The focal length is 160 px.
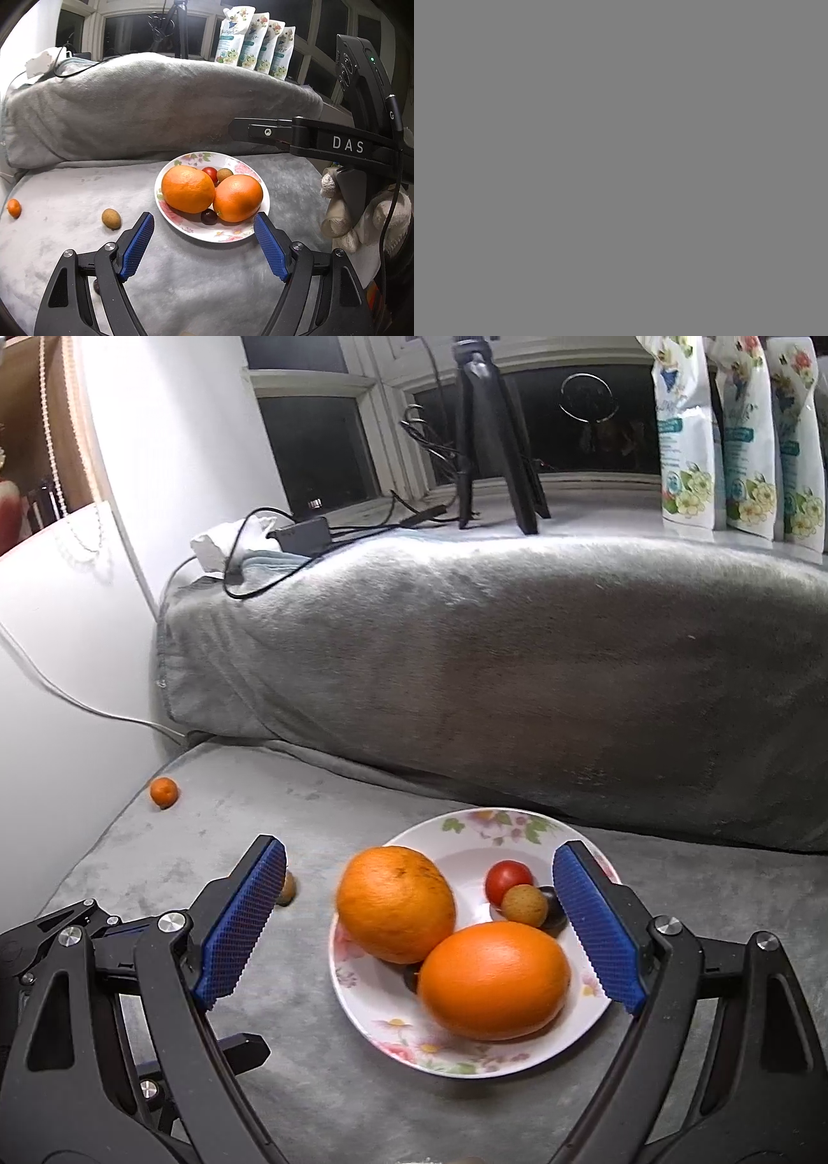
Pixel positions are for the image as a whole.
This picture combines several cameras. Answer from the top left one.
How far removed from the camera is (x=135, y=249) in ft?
0.256

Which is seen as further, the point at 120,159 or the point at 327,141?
the point at 120,159

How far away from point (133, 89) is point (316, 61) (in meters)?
1.624

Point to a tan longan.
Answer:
(224, 174)

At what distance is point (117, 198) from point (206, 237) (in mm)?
156

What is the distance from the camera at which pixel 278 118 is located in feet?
1.100

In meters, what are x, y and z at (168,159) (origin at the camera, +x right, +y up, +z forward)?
(-0.073, 0.024, 0.325)

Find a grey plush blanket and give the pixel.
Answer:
(56, 235)

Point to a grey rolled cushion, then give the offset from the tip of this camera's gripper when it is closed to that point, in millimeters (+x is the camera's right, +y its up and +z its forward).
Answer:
[155, 108], offset (-80, 138, 108)

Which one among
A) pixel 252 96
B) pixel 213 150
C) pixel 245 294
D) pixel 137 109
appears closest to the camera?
pixel 245 294

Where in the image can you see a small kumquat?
(13, 208)

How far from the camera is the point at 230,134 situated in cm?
12.8

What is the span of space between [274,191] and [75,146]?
1.354ft

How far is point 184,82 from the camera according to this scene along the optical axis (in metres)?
0.227

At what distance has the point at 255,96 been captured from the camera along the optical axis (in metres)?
0.285

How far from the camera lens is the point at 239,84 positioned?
0.847 ft

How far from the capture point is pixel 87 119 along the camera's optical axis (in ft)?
0.684

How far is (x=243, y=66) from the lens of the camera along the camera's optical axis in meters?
0.406

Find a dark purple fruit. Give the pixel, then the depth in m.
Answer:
(209, 216), 0.213 m

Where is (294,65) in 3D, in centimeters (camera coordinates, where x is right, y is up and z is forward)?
(79.1, 92.2, 97.3)

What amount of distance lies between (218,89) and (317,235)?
31.9 cm

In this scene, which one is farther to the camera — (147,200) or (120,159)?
(120,159)

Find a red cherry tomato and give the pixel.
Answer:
(210,173)
